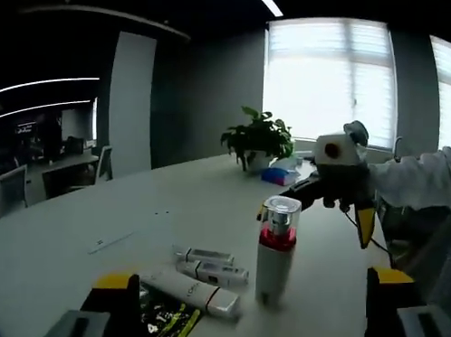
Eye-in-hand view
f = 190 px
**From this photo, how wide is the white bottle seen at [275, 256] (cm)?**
roughly 4.1 cm

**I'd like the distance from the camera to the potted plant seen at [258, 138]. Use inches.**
roughly 38.4 in

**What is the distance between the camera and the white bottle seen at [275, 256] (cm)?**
roughly 20.1 cm

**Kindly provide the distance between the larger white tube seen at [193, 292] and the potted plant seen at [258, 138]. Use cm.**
roughly 84.9 cm

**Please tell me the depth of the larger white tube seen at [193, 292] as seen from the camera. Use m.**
roughly 0.232 m

